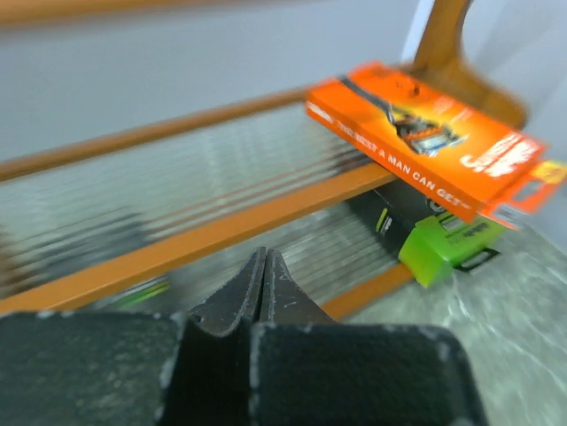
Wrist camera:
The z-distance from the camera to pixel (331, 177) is 0.279 meters.
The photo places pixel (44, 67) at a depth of 0.373 meters.
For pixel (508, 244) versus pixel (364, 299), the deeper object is pixel (508, 244).
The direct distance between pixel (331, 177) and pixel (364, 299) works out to 0.148 meters.
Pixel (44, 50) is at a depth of 0.360 meters.
